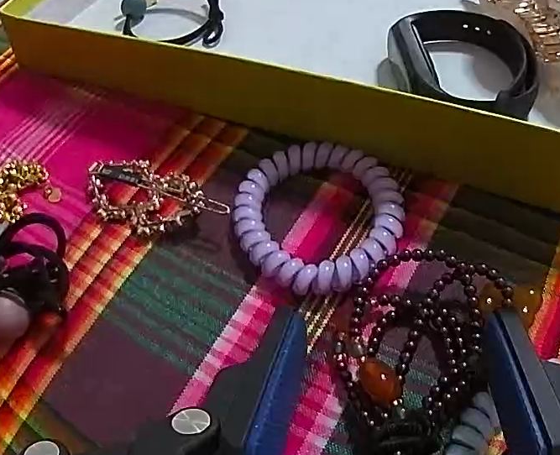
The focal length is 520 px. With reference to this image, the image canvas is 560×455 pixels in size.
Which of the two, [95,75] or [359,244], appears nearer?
[359,244]

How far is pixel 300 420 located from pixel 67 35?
6.70 inches

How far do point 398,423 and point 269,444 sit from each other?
0.122 feet

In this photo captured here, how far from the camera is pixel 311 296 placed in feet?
0.468

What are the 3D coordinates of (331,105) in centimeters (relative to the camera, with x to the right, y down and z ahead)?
(1.5, -3.7, 15.4)

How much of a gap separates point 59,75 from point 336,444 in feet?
0.651

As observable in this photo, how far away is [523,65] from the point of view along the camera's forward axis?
162mm

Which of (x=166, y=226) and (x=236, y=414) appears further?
(x=166, y=226)

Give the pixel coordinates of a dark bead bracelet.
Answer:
[410,350]

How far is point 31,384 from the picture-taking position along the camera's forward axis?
0.450 feet

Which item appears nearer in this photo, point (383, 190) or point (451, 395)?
point (451, 395)

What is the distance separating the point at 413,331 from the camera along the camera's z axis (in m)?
0.131

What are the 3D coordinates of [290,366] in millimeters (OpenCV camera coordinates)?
(1, 28, 103)

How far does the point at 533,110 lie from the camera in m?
0.171

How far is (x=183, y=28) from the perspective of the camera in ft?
0.748

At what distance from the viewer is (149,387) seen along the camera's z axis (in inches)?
5.25

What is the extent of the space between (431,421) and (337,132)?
95mm

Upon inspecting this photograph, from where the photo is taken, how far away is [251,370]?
3.84 inches
